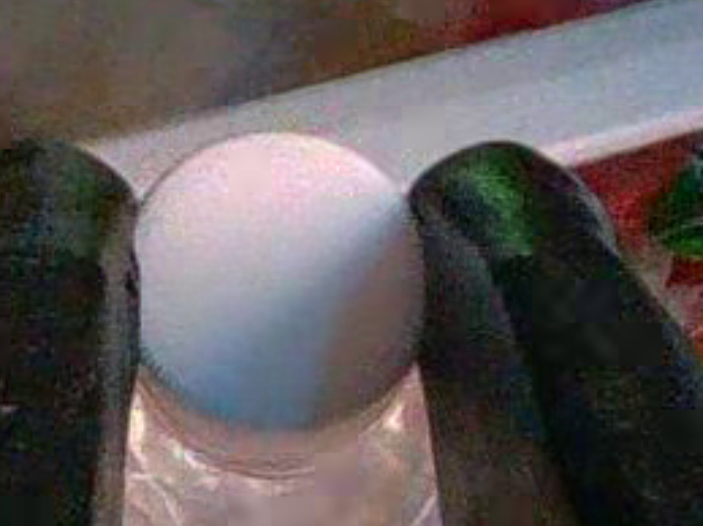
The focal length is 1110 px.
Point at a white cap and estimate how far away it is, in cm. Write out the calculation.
Location: (278, 245)
Opposite edges: (279, 134), (279, 429)
Span in pixels = 429 - 134 = 295 px
Physical span ~ 2.6 cm
Distance = focal length * physical span / span in pixels = 1110 * 2.6 / 295 = 9.8 cm
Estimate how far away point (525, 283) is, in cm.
7.7
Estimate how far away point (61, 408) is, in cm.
6.5
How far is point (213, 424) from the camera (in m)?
0.092
